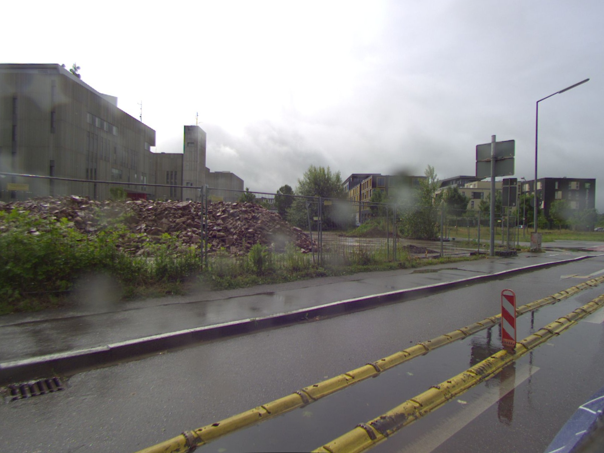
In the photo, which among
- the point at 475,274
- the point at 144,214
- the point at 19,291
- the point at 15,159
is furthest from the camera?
the point at 15,159

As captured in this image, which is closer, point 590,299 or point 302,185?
point 590,299

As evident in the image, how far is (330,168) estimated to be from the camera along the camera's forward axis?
4991 centimetres

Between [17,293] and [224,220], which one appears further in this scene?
[224,220]

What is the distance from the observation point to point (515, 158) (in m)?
16.2

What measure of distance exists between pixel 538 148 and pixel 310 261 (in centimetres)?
1819

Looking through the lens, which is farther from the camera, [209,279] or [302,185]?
[302,185]

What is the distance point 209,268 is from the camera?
310 inches

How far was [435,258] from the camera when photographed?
14.1 meters

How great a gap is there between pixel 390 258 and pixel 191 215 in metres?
8.65

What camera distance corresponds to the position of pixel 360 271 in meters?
10.6

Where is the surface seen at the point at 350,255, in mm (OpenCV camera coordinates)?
(1419, 825, 11135)

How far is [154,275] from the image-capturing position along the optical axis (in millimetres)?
7180

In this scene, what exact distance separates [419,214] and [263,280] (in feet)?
93.7

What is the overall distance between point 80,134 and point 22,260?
70392mm

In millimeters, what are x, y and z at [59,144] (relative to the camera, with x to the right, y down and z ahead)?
(-39501, -12820, 59626)

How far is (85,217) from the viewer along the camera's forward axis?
14615 millimetres

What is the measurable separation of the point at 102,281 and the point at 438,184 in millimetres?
31124

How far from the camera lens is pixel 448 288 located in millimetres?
9461

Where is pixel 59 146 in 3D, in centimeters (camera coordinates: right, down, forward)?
(-3945, -1256, 5958)

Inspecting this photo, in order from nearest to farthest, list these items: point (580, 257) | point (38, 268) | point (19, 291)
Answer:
1. point (19, 291)
2. point (38, 268)
3. point (580, 257)

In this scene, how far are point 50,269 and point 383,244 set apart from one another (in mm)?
9177

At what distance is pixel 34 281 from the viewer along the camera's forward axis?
19.6 feet
